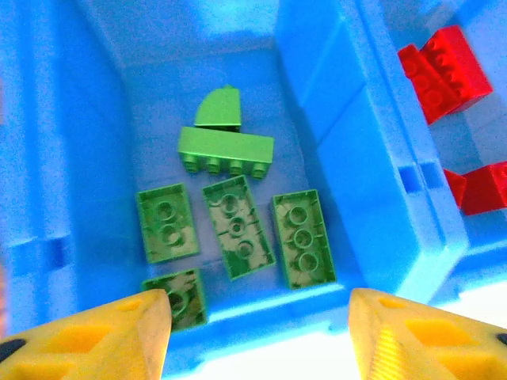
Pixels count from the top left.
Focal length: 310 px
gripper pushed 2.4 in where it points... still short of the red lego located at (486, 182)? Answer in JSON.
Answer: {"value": true}
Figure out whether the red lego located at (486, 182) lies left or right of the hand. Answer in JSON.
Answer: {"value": "right"}
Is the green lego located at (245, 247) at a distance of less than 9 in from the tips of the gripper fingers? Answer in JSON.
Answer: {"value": true}
